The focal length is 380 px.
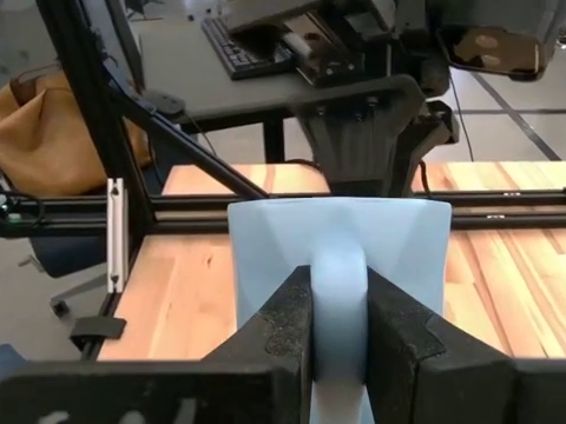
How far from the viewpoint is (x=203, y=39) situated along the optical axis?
108.5 centimetres

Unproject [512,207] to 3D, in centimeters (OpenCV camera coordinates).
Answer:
(37.6, -0.7, 60.4)

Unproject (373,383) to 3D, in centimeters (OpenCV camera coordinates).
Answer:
(2.0, 3.7, 8.2)

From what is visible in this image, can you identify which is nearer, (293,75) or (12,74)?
(293,75)

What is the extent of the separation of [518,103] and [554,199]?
2653 millimetres

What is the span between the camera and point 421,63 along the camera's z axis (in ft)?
0.579

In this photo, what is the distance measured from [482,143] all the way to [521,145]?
23.9 cm

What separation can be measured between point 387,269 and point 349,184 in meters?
0.076

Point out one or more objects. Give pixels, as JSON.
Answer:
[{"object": "mug", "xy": [337, 230]}]

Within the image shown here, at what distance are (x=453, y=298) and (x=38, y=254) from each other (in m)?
0.970

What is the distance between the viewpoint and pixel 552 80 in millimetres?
3039

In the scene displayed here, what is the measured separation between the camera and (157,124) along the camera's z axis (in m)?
0.472

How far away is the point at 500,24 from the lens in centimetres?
15.4

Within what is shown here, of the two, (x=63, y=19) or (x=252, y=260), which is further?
(x=63, y=19)

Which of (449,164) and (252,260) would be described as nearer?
(252,260)

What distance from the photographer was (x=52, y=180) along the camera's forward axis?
3.501 feet

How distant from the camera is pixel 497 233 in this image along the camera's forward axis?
57.2 centimetres

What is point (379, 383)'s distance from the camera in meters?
0.078
